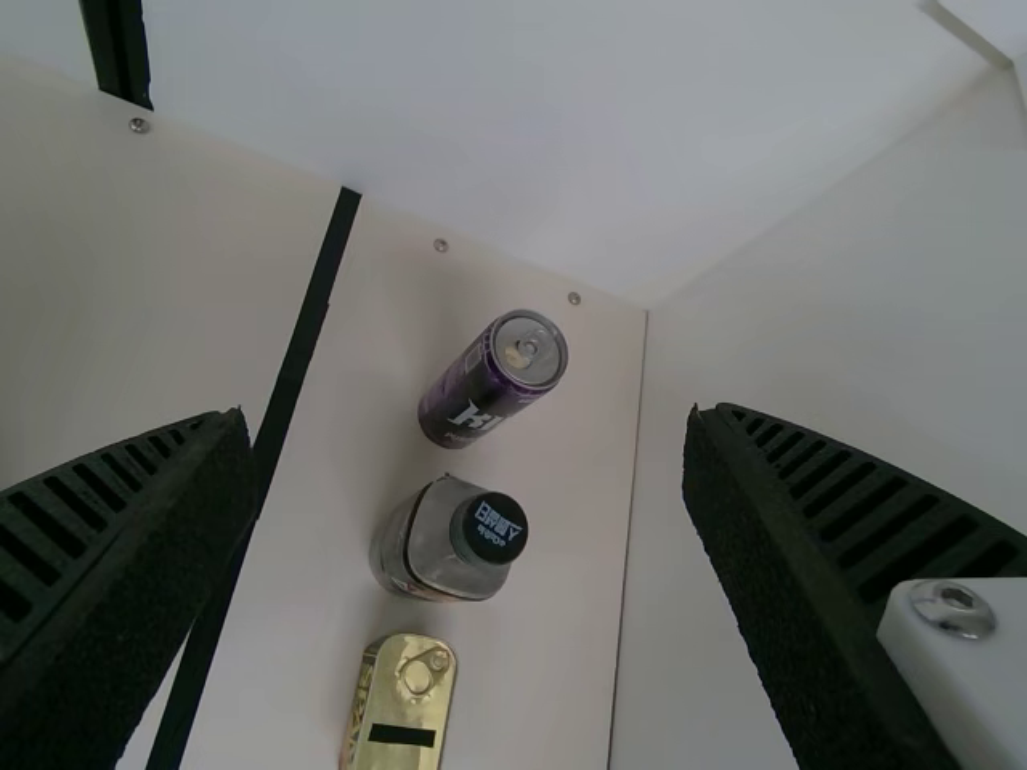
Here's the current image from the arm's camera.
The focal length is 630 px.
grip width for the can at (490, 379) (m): 0.054
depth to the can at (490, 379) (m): 0.393
